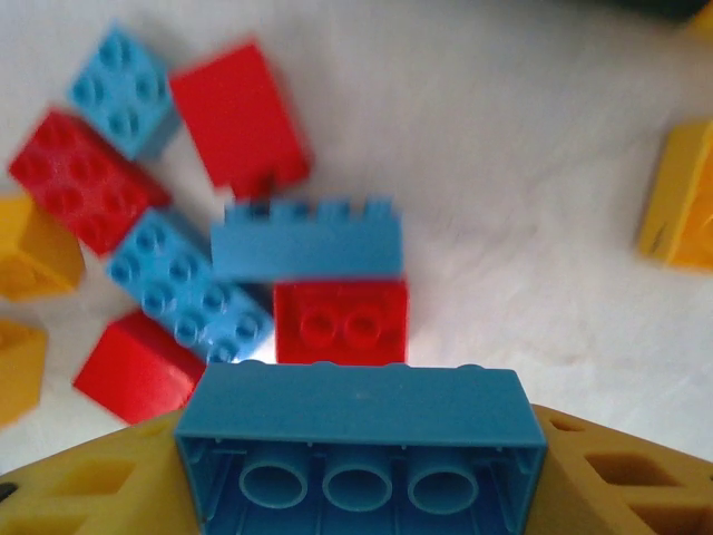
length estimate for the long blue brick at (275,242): 0.06 meters
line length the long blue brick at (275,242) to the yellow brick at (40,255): 0.09 meters
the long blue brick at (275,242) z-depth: 0.14 meters
